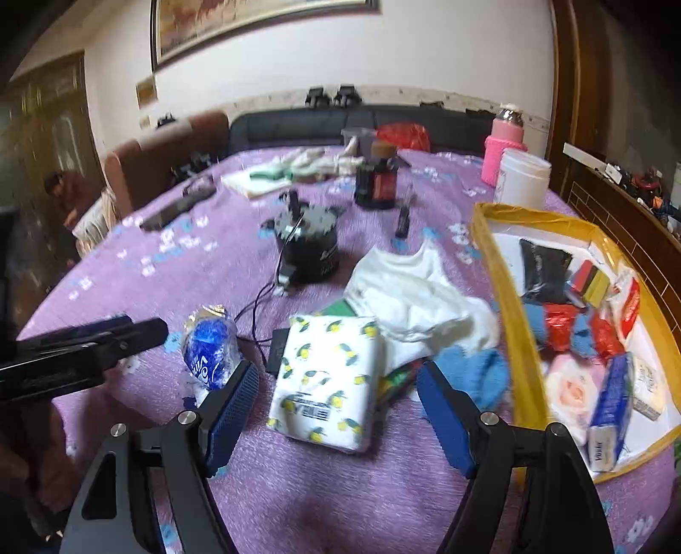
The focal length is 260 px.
So is the blue tissue pack at [211, 346] further from the camera than 8 centimetres, would you say? Yes or no?
Yes
Based on this photo, what's the distance between the lemon-print tissue pack at [329, 379] and the blue tissue pack at [211, 346]? Round it.
8 centimetres or so.
From the crumpled white cloth at [408, 293], how far is the yellow-rimmed box at [502, 272]? Round it.
approx 10 centimetres
